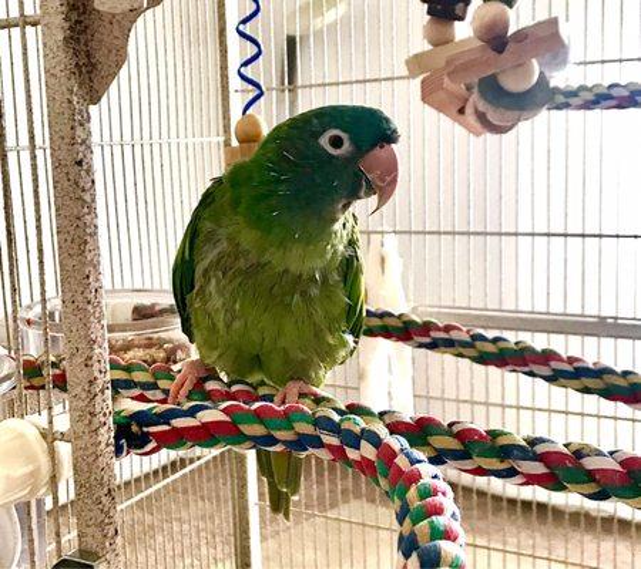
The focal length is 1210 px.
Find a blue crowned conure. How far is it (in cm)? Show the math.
Pixel: (284, 262)
Edges: (272, 509), (332, 105)
Apparent size = sqrt((332 - 272)^2 + (509 - 105)^2) = 408 px
Actual size ≈ 27.6 cm
Depth = focal length * actual size / apparent size = 1210 * 27.6 / 408 = 81.9 cm
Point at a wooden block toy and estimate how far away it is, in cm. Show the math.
Pixel: (485, 66)
Edges: (422, 94), (564, 43)
Apparent size = sqrt((564 - 422)^2 + (94 - 43)^2) = 151 px
Actual size ≈ 9.0 cm
Depth = focal length * actual size / apparent size = 1210 * 9.0 / 151 = 72.1 cm
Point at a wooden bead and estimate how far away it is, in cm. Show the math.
Pixel: (519, 77)
Edges: (500, 84), (539, 70)
Apparent size = sqrt((539 - 500)^2 + (84 - 70)^2) = 41 px
Actual size ≈ 2.4 cm
Depth = focal length * actual size / apparent size = 1210 * 2.4 / 41 = 70.8 cm
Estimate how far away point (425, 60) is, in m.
0.725
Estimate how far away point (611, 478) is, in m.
0.575
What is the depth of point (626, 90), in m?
0.776
